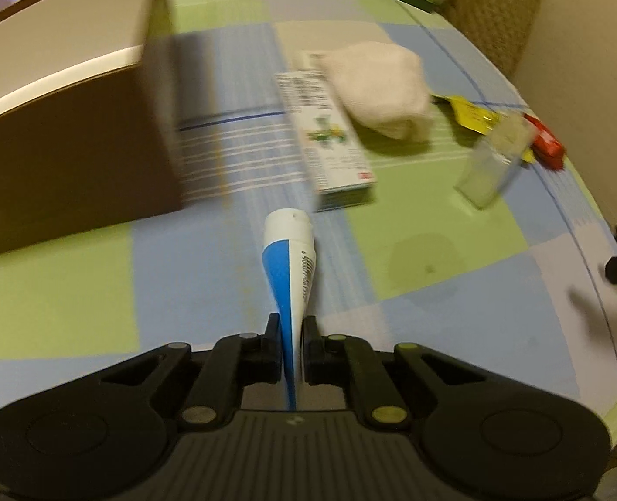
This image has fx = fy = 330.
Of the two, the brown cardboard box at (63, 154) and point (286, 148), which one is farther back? point (286, 148)
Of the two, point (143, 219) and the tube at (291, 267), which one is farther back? point (143, 219)
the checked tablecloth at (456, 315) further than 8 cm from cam yes
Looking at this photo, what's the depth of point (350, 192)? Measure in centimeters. approximately 20.7 cm
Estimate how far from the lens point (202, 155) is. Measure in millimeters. approximately 230 mm
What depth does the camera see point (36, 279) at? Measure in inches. approximately 6.7 in
